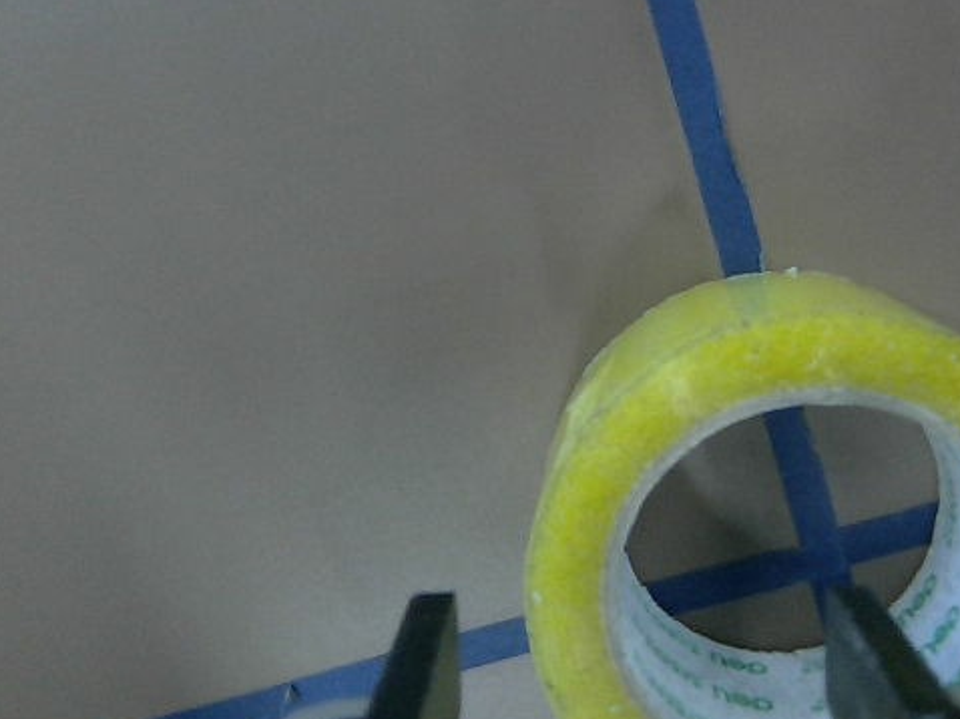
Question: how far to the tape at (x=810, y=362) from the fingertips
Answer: about 2.2 in

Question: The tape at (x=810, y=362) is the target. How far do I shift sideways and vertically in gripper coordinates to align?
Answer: right: 1.2 in, up: 1.8 in

